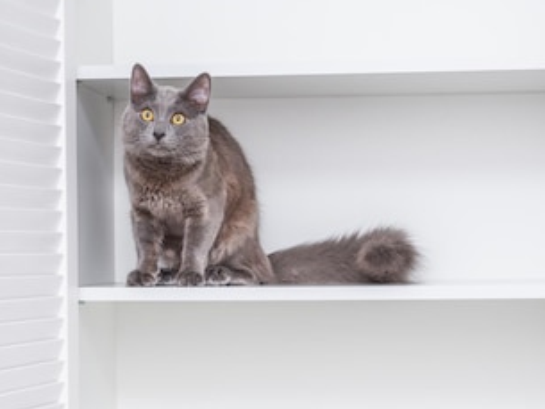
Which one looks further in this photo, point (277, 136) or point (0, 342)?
point (277, 136)

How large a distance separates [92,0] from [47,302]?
0.55 meters

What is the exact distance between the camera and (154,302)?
1.80m

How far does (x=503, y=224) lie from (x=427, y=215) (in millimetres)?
132

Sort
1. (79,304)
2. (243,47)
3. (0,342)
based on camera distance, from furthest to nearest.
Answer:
1. (243,47)
2. (79,304)
3. (0,342)

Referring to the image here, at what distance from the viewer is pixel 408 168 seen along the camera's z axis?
1829 mm

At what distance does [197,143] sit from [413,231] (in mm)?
458

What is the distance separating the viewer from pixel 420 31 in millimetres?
1845

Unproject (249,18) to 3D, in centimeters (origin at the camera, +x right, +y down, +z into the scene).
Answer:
(-4, -34, 187)

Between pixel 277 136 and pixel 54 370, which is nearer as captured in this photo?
pixel 54 370

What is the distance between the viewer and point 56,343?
1489mm

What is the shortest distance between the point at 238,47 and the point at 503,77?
50 cm

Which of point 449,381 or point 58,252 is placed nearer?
point 58,252

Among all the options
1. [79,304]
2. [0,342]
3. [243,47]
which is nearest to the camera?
[0,342]

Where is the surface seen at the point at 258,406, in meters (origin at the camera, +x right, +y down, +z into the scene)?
(-0.03, 0.36, 1.83)

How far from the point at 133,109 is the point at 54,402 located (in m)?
0.46

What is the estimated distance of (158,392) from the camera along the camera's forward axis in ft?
6.03

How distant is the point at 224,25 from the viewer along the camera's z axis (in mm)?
1871

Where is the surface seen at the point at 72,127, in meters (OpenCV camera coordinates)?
(-0.30, -0.11, 1.54)

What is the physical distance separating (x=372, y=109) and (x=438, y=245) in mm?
268

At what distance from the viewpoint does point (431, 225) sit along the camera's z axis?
1.82 m

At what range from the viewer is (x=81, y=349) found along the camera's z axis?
5.24 ft

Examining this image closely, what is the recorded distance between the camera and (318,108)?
185 centimetres
